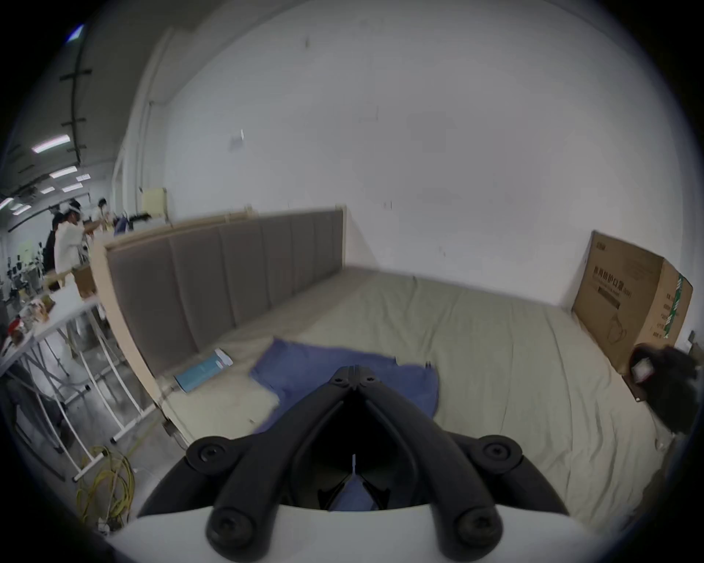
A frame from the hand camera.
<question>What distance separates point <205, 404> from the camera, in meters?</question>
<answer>I'd say 0.330 m.</answer>
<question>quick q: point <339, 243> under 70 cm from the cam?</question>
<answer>no</answer>
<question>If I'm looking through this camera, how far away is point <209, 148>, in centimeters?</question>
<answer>Its depth is about 157.9 cm.</answer>
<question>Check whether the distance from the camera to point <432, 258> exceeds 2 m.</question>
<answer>no</answer>
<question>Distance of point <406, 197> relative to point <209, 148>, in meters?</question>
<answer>roughly 2.126 m</answer>
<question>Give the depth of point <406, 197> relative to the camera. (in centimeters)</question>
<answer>Somewhere near 105.6 cm.</answer>
